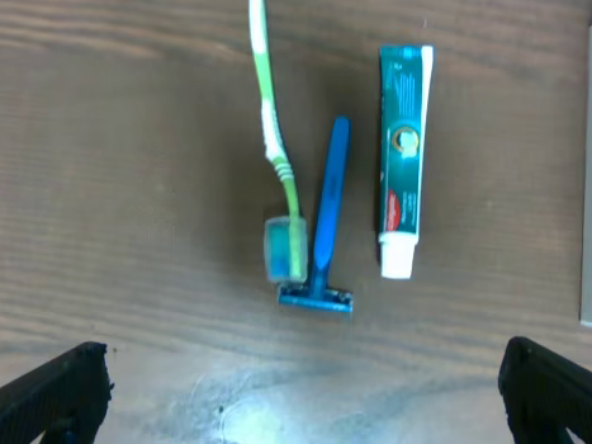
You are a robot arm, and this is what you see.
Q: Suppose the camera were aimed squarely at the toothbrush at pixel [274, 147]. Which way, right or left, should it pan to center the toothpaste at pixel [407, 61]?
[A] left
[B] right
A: B
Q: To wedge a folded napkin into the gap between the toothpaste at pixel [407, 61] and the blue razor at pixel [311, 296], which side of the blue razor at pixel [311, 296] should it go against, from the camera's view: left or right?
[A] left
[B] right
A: B
